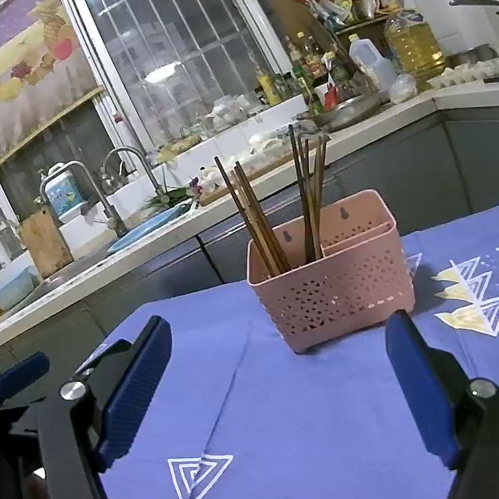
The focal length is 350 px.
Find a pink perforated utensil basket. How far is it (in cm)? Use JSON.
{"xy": [334, 296], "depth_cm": 36.2}
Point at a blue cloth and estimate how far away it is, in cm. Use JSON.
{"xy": [276, 464], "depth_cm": 26.3}
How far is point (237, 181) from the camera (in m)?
0.458
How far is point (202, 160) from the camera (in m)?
1.339
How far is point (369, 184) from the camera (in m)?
0.913
